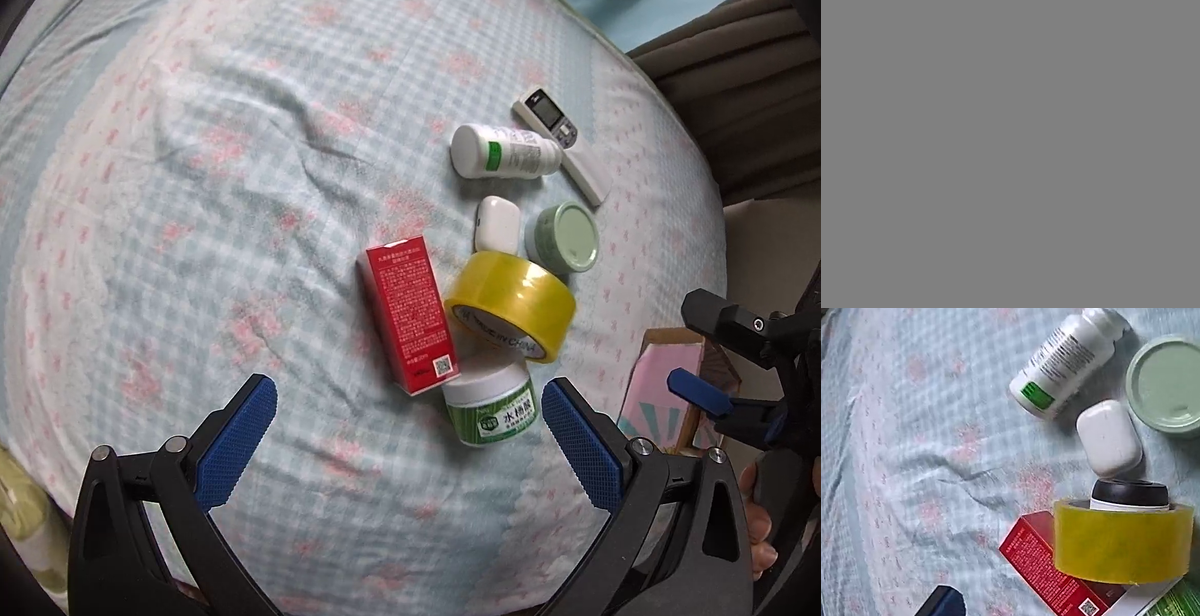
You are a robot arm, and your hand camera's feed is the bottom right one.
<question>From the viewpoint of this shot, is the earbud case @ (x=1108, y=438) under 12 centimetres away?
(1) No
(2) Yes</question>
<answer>1</answer>
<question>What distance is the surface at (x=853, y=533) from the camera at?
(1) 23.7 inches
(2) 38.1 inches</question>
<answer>1</answer>
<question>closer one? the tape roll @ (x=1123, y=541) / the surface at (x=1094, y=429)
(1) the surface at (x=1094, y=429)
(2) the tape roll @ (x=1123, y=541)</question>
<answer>2</answer>
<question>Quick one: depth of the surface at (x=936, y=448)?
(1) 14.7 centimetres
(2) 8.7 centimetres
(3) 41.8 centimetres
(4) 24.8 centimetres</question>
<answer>3</answer>
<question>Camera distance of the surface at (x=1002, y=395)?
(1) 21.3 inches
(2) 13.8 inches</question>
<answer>2</answer>
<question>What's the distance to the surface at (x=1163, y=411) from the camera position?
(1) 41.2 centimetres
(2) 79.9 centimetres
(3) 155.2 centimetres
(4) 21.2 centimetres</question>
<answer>4</answer>
